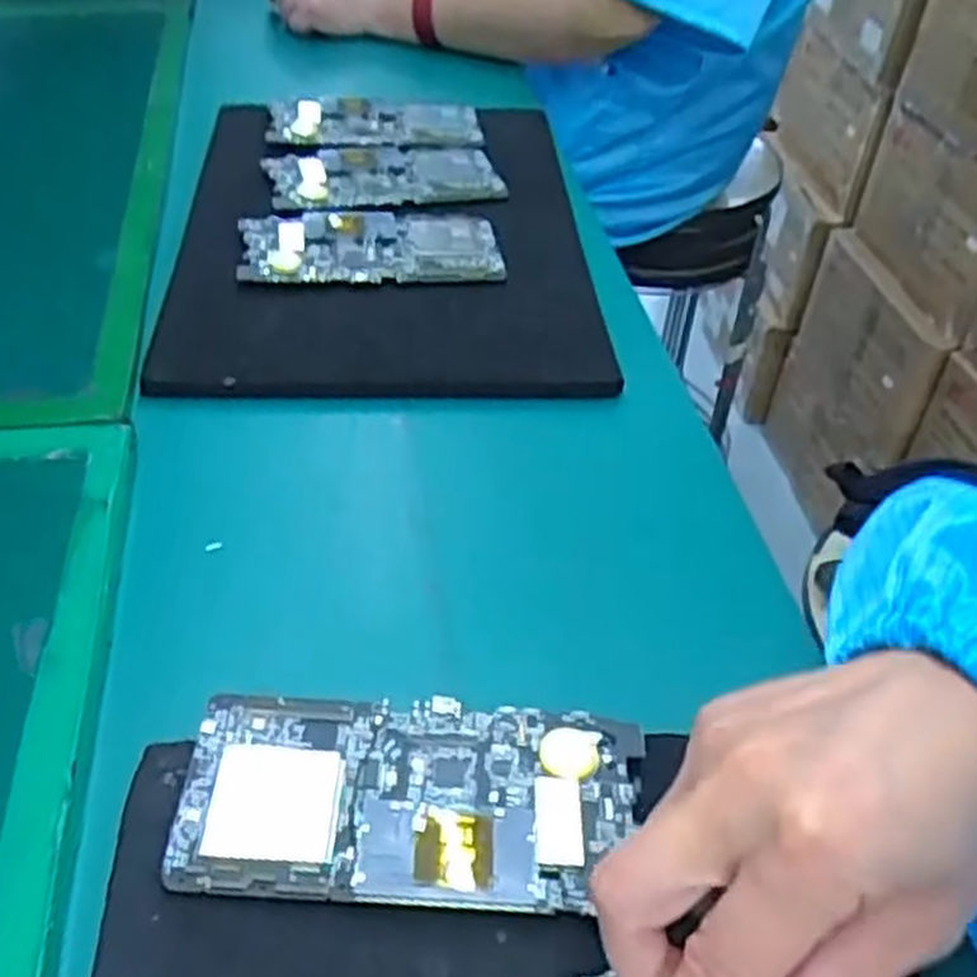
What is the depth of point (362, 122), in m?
0.71
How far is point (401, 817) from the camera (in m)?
0.33
